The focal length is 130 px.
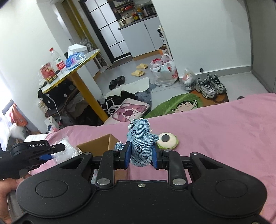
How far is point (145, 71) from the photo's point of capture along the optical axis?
180.4 cm

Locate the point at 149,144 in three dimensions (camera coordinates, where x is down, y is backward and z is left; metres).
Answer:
(0.030, -0.125, -0.007)

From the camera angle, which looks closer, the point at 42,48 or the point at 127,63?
the point at 42,48

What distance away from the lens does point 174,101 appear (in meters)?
1.136

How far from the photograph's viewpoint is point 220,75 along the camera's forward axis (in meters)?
1.125

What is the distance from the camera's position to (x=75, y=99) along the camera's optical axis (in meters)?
1.485

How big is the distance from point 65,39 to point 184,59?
1438 millimetres

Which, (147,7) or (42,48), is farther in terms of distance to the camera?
(147,7)

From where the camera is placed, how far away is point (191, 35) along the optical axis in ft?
3.161

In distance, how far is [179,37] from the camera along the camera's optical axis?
1.014m

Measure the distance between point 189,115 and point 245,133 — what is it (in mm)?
188

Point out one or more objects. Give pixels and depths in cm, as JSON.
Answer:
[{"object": "pink bed", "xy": [216, 125], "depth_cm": 32.2}, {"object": "frayed denim toy", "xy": [140, 136], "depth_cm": 13.1}]

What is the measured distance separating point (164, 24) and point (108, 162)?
4.137 ft

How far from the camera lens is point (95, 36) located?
2451 mm

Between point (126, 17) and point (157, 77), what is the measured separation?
1.593 m

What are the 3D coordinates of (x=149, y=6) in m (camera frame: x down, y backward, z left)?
(-1.958, -1.731, -0.132)

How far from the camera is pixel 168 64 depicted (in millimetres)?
1220

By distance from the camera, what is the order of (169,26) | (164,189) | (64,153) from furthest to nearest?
1. (169,26)
2. (64,153)
3. (164,189)
